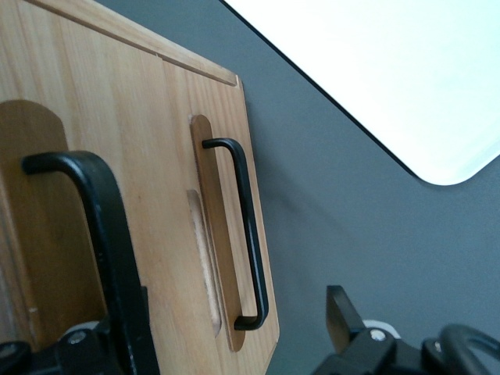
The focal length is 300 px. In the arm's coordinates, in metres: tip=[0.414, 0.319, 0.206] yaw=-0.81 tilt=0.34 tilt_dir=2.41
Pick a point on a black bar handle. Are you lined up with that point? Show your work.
Black bar handle: at (89, 172)
Spot straight below the gripper: (308, 203)
Gap right in the picture ≈ -0.030 m
Gap up in the picture ≈ 0.067 m
Picture right, in the arm's axes = (cos(yaw), sin(yaw)) = (cos(-0.81), sin(-0.81)) = (0.689, -0.724)
Picture up, in the arm's axes = (-sin(yaw), cos(yaw)) = (0.724, 0.689)
Move = gap right * picture right + gap up * picture up = -0.030 * (0.689, -0.724) + 0.067 * (0.724, 0.689) = (0.028, 0.068) m
Target = tip + move = (0.414, 0.319) + (0.028, 0.068) = (0.442, 0.387) m
Length of the move = sqrt(0.028^2 + 0.068^2) = 0.074 m
Lined up (within 0.02 m)? 0.074 >= 0.02, so no
